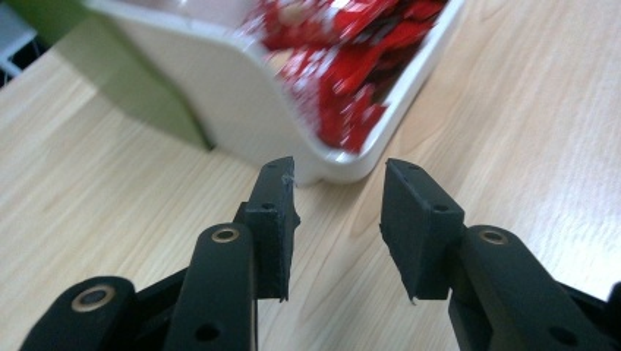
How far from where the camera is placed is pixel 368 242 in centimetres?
16.7

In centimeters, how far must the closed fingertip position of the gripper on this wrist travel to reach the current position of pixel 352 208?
6.8

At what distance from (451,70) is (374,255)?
13.5 centimetres

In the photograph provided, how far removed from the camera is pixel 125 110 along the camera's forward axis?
26.7 cm

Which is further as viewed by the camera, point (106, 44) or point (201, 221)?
point (201, 221)

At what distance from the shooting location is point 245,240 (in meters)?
0.070

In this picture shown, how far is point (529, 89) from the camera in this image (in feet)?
0.611

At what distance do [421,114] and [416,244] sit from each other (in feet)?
0.455

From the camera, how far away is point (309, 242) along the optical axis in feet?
0.578

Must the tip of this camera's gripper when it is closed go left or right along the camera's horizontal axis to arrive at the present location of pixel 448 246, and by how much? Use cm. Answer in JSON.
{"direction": "right", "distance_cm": 2.3}

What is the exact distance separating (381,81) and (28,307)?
258mm

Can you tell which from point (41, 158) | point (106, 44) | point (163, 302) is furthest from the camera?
point (41, 158)

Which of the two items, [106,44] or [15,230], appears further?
[15,230]

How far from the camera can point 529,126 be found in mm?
175

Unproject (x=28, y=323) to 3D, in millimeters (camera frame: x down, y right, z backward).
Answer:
(94, -178, -200)

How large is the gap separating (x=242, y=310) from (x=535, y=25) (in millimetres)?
254

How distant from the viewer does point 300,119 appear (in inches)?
4.72

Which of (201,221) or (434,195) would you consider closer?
(434,195)

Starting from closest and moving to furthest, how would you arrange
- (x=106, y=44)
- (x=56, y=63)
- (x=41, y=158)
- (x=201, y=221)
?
(x=106, y=44)
(x=201, y=221)
(x=41, y=158)
(x=56, y=63)

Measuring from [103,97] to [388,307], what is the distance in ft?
1.069

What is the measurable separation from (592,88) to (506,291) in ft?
0.608

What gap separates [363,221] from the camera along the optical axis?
173 mm

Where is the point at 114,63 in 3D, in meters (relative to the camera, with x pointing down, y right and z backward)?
(-0.063, -0.110, -0.178)

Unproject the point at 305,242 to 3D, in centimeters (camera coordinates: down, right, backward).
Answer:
(3.7, -0.3, -17.7)

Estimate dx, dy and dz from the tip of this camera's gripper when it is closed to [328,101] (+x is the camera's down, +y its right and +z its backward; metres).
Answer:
(-0.036, -0.003, -0.010)

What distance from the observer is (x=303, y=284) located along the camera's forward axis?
0.542 feet

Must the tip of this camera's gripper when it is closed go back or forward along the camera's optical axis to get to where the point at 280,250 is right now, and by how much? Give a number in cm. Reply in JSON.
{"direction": "back", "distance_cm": 3.5}
